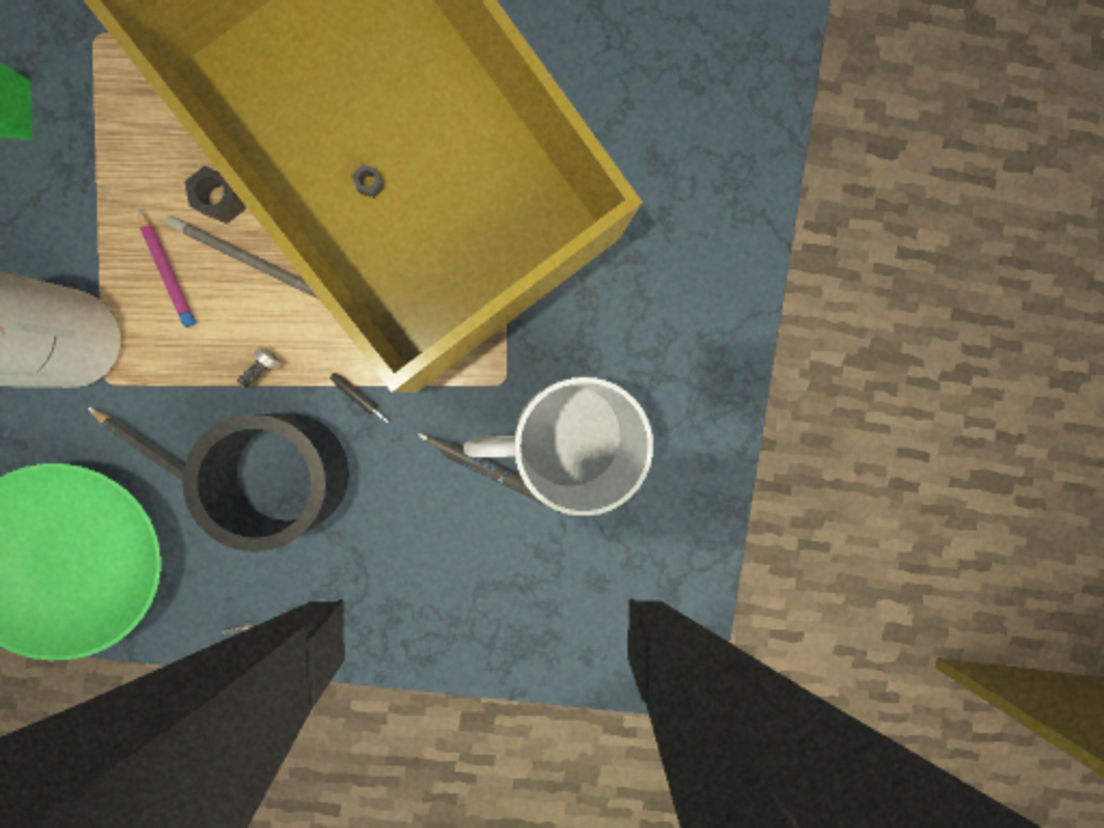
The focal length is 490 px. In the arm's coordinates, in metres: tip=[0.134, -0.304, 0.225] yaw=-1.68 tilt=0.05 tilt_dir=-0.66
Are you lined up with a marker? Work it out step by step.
Marker: pixel (481, 466)
Spot straight below the gripper: (510, 463)
Gap right in the picture ≈ -0.022 m
Gap up in the picture ≈ 0.000 m
Picture right, in the arm's axes = (cos(yaw), sin(yaw)) = (cos(-1.68), sin(-1.68)) = (-0.109, -0.994)
Picture up, in the arm's axes = (-sin(yaw), cos(yaw)) = (0.994, -0.109)
Move = gap right × picture right + gap up × picture up = -0.022 × (-0.109, -0.994) + 0.000 × (0.994, -0.109) = (0.002, 0.022) m
New position = tip + move = (0.134, -0.304) + (0.002, 0.022) = (0.136, -0.282) m
Distance to move = √(0.002² + 0.022²) = 0.022 m
Lined up (within 0.02 m)? 0.022 ≥ 0.02, so no
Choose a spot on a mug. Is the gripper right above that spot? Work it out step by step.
Mug: pixel (576, 447)
Spot straight below the gripper: (510, 463)
Gap right in the picture ≈ 0.054 m
Gap up in the picture ≈ 0.014 m
Picture right, in the arm's axes = (cos(yaw), sin(yaw)) = (cos(-1.68), sin(-1.68)) = (-0.109, -0.994)
Picture up, in the arm's axes = (-sin(yaw), cos(yaw)) = (0.994, -0.109)
Move = gap right × picture right + gap up × picture up = 0.054 × (-0.109, -0.994) + 0.014 × (0.994, -0.109) = (0.008, -0.055) m
New position = tip + move = (0.134, -0.304) + (0.008, -0.055) = (0.142, -0.359) m
Distance to move = √(0.008² + (-0.055)²) = 0.056 m
Lined up (within 0.02 m)? 0.056 ≥ 0.02, so no
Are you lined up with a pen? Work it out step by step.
Pen: pixel (238, 255)
Spot straight below the gripper: (510, 463)
Gap right in the picture ≈ -0.206 m
Gap up in the picture ≈ 0.158 m
Picture right, in the arm's axes = (cos(yaw), sin(yaw)) = (cos(-1.68), sin(-1.68)) = (-0.109, -0.994)
Picture up, in the arm's axes = (-sin(yaw), cos(yaw)) = (0.994, -0.109)
Move = gap right × picture right + gap up × picture up = -0.206 × (-0.109, -0.994) + 0.158 × (0.994, -0.109) = (0.180, 0.188) m
New position = tip + move = (0.134, -0.304) + (0.180, 0.188) = (0.314, -0.116) m
Distance to move = √(0.180² + 0.188²) = 0.260 m
Lined up (within 0.02 m)? 0.260 ≥ 0.02, so no
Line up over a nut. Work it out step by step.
Nut: pixel (363, 175)
Spot straight below the gripper: (510, 463)
Gap right in the picture ≈ -0.114 m
Gap up in the picture ≈ 0.222 m
Picture right, in the arm's axes = (cos(yaw), sin(yaw)) = (cos(-1.68), sin(-1.68)) = (-0.109, -0.994)
Picture up, in the arm's axes = (-sin(yaw), cos(yaw)) = (0.994, -0.109)
Move = gap right × picture right + gap up × picture up = -0.114 × (-0.109, -0.994) + 0.222 × (0.994, -0.109) = (0.233, 0.089) m
New position = tip + move = (0.134, -0.304) + (0.233, 0.089) = (0.367, -0.215) m
Distance to move = √(0.233² + 0.089²) = 0.249 m
Lined up already (within 0.02 m)? 0.249 ≥ 0.02, so no
